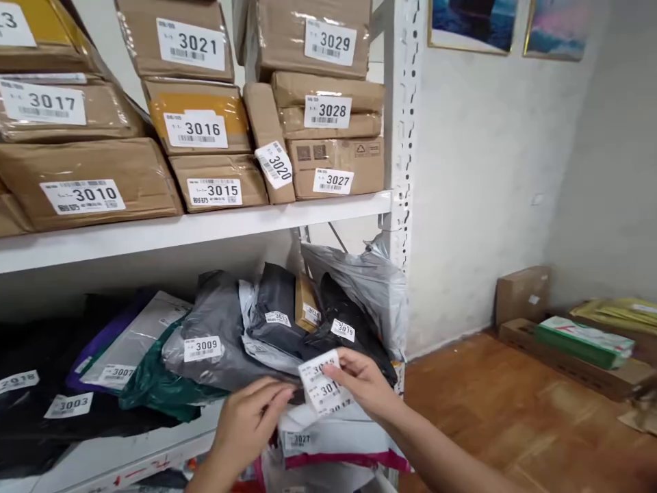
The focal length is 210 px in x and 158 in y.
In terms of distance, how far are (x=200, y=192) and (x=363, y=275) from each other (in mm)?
416

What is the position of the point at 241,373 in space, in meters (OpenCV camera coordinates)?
(-0.152, 0.292, 0.355)

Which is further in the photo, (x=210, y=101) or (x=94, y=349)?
(x=94, y=349)

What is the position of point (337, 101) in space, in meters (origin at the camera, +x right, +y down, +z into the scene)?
(0.010, -0.228, 0.258)

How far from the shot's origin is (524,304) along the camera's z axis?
7.552 feet

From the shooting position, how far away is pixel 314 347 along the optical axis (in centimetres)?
43.3

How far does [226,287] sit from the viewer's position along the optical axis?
1.762ft

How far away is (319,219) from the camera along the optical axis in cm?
34.2

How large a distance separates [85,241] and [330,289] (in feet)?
1.740

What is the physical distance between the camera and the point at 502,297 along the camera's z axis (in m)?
2.056

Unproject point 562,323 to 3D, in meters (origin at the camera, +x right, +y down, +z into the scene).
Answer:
(1.650, 0.735, 1.819)

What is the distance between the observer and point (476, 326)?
2193mm

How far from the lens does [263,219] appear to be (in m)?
0.291

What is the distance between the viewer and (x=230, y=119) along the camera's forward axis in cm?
22.6

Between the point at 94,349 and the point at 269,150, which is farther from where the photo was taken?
the point at 94,349

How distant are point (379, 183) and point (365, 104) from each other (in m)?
0.129

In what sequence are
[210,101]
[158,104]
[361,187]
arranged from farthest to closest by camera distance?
1. [361,187]
2. [210,101]
3. [158,104]

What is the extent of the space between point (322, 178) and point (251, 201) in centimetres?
10.5

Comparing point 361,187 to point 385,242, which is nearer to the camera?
point 361,187

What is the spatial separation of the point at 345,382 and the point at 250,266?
598 millimetres

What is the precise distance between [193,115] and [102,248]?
0.222 m

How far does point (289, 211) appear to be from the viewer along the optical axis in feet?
1.005

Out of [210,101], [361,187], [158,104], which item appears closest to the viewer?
[158,104]
